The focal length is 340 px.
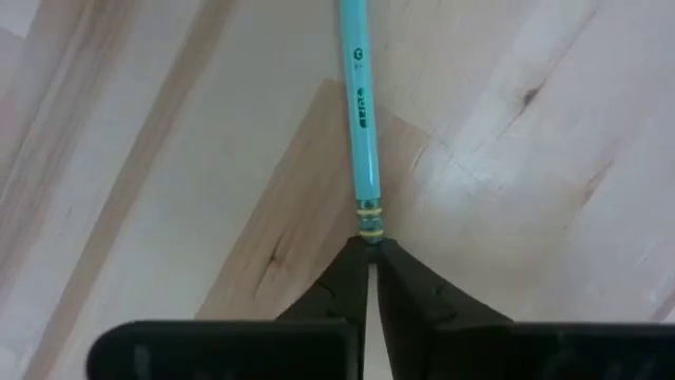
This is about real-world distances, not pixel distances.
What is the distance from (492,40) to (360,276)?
0.08 meters

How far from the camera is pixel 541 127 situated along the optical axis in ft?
0.34

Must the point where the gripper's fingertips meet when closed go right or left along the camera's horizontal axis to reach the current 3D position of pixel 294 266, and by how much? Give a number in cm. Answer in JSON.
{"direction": "left", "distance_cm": 2.5}

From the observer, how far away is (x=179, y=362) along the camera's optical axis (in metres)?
0.04

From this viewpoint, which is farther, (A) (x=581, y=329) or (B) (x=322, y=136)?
(B) (x=322, y=136)

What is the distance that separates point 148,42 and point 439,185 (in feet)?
0.33

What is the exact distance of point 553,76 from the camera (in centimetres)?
10.0

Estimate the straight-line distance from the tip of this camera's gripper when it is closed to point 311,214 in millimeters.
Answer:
22

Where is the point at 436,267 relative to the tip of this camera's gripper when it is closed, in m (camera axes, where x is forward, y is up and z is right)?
(0.001, -0.006, 0.021)

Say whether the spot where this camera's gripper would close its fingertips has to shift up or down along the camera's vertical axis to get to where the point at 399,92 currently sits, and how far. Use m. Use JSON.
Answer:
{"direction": "up", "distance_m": 0.049}

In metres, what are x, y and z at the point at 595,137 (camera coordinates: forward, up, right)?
(0.102, 0.016, 0.077)

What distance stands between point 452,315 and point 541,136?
2.77 inches

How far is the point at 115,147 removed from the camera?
0.11 metres

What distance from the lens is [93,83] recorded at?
0.349 feet

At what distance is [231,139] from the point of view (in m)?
0.11

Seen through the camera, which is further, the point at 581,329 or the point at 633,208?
the point at 633,208

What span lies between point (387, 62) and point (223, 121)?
5.3 cm

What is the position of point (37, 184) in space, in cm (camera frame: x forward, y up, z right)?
(11.2, 0.3, -9.9)

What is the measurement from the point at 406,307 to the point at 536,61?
0.08m

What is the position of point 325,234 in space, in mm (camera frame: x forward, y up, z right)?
(110, -14, -4)

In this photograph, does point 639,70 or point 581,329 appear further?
point 639,70

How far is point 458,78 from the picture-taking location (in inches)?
4.00

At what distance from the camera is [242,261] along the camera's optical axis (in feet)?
0.37

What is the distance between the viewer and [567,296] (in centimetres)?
10.9

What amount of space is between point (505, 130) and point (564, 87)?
0.068ft
